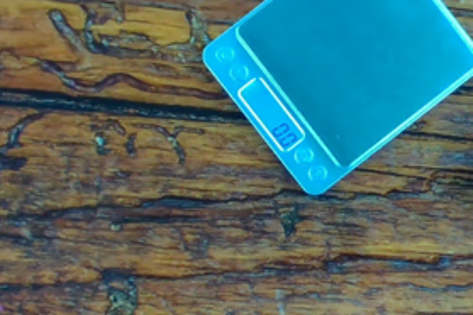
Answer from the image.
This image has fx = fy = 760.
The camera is 17.4 inches above the table.
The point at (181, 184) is 0.0 inches above the table.
